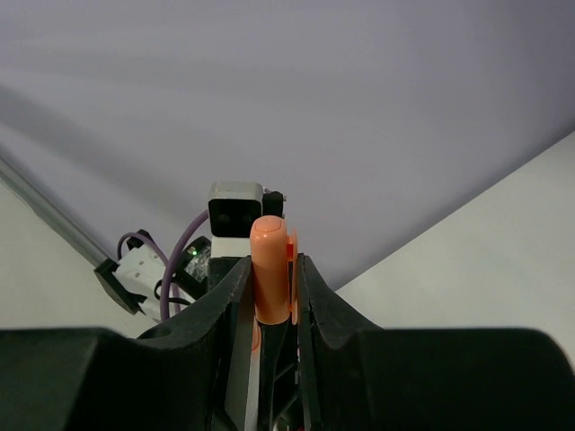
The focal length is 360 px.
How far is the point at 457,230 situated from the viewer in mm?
664

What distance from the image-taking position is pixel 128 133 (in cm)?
67.1

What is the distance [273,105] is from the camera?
66.3cm

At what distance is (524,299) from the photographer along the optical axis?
1.526ft

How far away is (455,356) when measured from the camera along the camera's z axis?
0.032 meters

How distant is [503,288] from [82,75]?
77.3 cm

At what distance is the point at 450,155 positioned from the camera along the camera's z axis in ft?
2.303

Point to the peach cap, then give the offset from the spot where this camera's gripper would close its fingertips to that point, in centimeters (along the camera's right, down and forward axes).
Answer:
(269, 261), offset (-0.2, -0.3, -1.5)

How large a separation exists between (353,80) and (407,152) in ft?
0.575

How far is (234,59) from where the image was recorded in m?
0.630

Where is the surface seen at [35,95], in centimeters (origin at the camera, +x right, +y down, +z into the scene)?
(-46.3, -22.4, 64.0)

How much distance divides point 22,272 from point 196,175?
1.353 ft

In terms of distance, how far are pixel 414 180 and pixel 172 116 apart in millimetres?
490

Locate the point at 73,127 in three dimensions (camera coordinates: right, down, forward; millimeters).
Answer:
(-408, -172, 663)

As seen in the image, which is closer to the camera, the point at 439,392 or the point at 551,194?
the point at 439,392

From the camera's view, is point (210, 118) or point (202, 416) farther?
point (210, 118)

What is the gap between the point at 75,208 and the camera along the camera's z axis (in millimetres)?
727

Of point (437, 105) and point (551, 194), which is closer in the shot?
point (551, 194)
